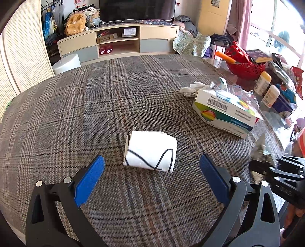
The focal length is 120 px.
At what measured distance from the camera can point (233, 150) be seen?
0.173m

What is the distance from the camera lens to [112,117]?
20.1 cm

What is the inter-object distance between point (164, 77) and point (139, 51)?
1211mm

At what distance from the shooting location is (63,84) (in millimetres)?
271

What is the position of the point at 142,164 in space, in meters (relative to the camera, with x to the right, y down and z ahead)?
(-0.012, 0.047, 0.124)

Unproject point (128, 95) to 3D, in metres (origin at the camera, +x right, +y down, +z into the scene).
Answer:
(-0.053, -0.059, 0.242)

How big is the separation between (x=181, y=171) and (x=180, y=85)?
0.690 feet

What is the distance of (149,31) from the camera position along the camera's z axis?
3.443 feet

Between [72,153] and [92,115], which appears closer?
[72,153]

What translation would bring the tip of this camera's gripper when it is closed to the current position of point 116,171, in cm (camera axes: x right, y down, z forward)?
(-4.8, 3.2, 1.3)

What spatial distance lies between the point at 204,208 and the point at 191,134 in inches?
4.76

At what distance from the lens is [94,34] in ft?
2.939

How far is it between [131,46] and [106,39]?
0.403m

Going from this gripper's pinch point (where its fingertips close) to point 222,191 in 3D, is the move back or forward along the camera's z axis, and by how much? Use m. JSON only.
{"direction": "back", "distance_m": 0.070}

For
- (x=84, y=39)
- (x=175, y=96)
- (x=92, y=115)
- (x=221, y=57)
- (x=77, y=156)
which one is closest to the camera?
(x=77, y=156)

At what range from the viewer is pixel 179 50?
1.274 meters

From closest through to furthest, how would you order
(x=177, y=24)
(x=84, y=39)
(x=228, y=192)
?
(x=228, y=192) < (x=84, y=39) < (x=177, y=24)

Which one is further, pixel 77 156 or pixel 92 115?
pixel 92 115

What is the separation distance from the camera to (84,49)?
3.213 ft

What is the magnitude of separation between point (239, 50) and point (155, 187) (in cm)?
56.9

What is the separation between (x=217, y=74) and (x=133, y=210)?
462 millimetres

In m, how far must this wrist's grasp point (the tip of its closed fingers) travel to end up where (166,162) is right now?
0.021

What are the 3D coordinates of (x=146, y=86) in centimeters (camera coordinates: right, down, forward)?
(-1.4, -8.4, 26.6)

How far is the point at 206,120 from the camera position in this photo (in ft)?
0.635

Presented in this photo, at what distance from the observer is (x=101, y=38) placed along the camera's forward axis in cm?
100.2

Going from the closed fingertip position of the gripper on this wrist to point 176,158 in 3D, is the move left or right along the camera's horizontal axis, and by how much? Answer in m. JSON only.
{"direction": "right", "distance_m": 0.034}

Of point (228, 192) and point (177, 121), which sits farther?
point (177, 121)
